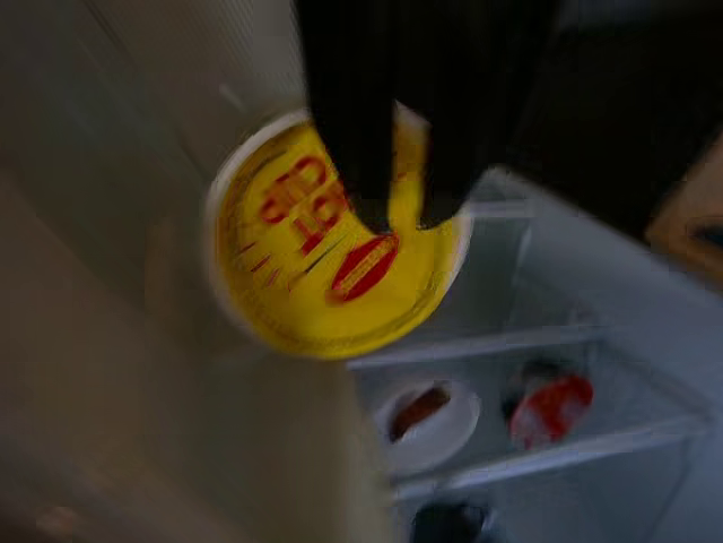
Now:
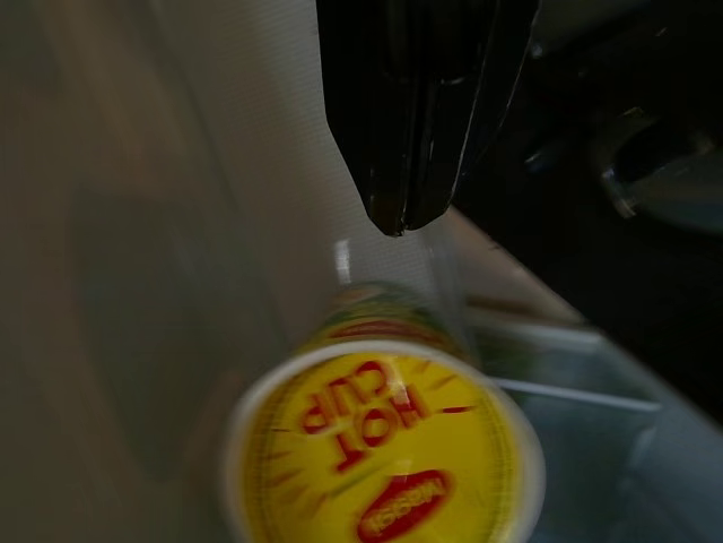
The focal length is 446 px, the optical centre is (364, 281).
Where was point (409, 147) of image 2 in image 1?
moved
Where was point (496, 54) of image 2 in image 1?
on the gripper
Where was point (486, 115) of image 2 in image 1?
on the gripper
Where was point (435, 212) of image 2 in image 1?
on the gripper
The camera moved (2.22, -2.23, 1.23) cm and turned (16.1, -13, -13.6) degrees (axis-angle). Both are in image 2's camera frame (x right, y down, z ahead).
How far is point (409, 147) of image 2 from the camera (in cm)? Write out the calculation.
Same point in image 1: it moved, so can't triangulate
Estimated depth ≈ 7.4 cm
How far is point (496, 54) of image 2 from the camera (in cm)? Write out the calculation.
Same point in image 1: it moves with the camera, so can't triangulate
Estimated depth ≈ 6.3 cm
